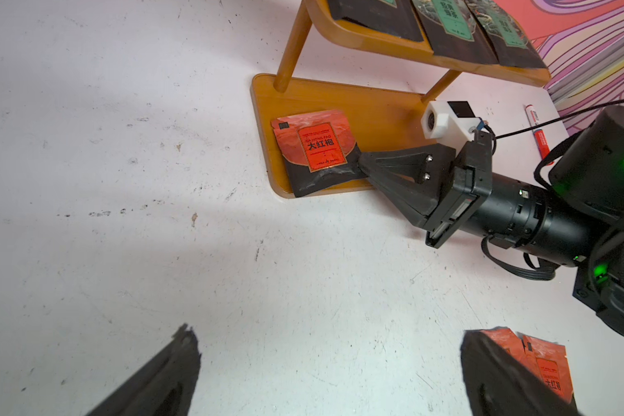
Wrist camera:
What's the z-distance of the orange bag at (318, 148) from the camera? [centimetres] About 27.1 centimetres.
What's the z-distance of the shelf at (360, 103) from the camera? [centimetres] About 35.2 centimetres.
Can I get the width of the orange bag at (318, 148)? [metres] I'd say 0.075 metres.
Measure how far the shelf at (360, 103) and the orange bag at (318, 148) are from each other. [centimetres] ~11.5 centimetres
